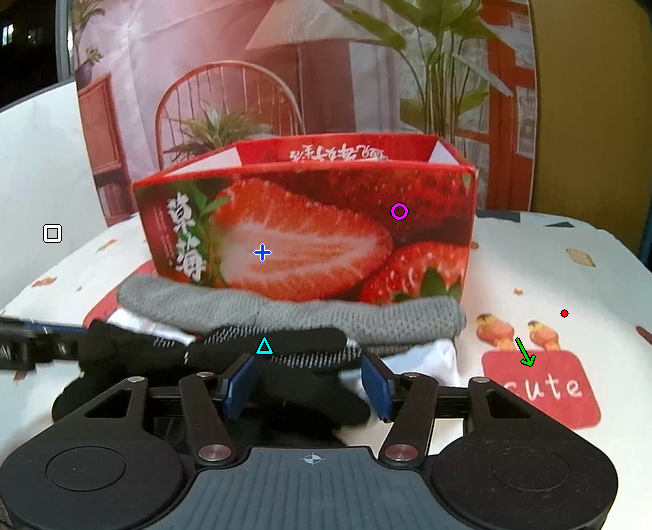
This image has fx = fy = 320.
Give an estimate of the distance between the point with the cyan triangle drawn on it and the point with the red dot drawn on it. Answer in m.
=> Just about 0.276 m.
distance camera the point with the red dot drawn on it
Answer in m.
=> The camera is 0.240 m from the point with the red dot drawn on it.
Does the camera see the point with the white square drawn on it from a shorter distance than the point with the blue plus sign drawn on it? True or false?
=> false
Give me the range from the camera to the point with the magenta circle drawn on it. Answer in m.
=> Close to 0.218 m.
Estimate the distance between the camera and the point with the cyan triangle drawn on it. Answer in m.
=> The point with the cyan triangle drawn on it sits about 0.187 m away.
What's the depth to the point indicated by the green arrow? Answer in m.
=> The depth is 0.196 m.
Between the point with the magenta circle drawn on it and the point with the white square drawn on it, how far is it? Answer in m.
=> Best guess: 1.260 m.
